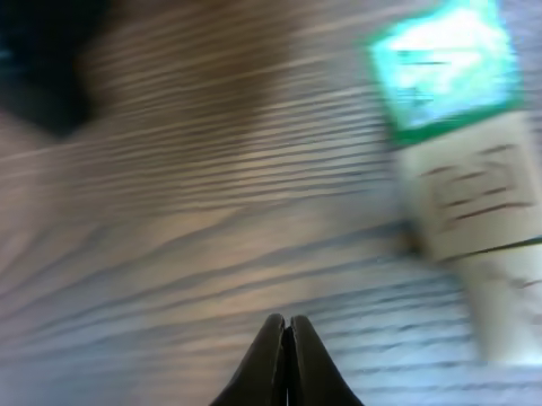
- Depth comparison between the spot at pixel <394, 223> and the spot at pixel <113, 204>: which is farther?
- The spot at pixel <113, 204>
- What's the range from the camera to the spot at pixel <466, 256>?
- Roughly 9.0 centimetres
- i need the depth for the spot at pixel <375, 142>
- Roughly 12.3 centimetres
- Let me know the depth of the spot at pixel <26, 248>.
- Roughly 20.3 centimetres
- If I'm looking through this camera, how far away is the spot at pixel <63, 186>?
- Roughly 18.5 centimetres
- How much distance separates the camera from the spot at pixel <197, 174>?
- Roughly 15.3 centimetres
